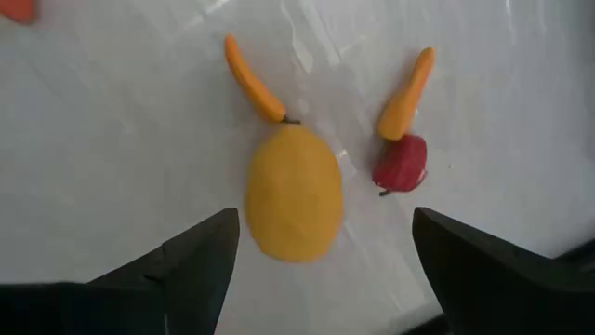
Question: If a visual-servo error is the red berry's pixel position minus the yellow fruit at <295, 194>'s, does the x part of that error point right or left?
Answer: right

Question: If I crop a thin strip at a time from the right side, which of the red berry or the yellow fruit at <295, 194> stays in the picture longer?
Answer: the yellow fruit

